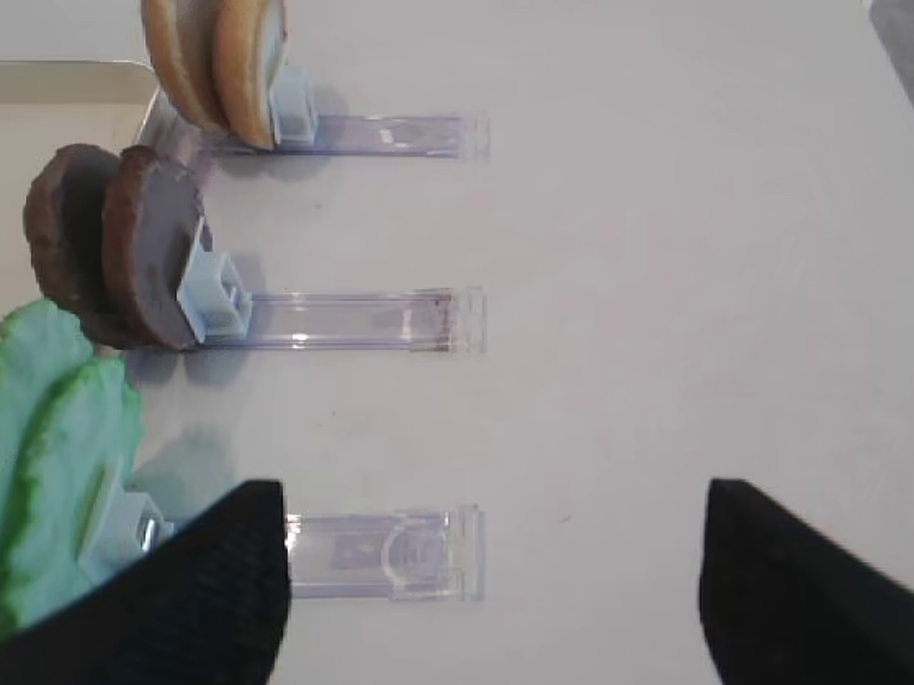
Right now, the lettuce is 16 cm from the gripper tips.
